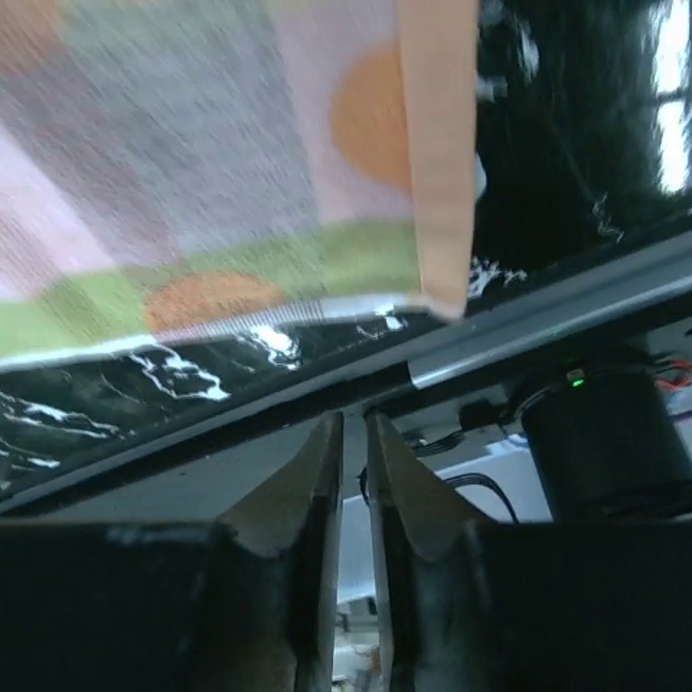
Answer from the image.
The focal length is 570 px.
What's the horizontal offset of the towel at pixel (129,173) from the tool tip in this view? That's 0.056 m to the left.
Compute the distance along the gripper's forward axis from the finger tips to the towel at pixel (129,173). The towel at pixel (129,173): 0.044 m.
